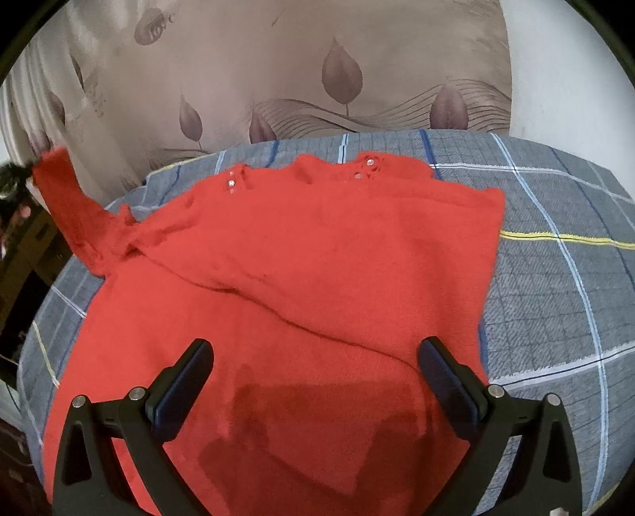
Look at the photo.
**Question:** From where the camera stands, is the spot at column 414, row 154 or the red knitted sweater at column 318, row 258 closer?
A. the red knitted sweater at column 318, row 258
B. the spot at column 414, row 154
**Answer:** A

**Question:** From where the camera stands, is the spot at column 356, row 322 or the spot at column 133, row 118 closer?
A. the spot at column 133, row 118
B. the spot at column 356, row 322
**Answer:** B

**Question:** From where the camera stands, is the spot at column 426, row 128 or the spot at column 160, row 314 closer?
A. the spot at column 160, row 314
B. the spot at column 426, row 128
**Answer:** A

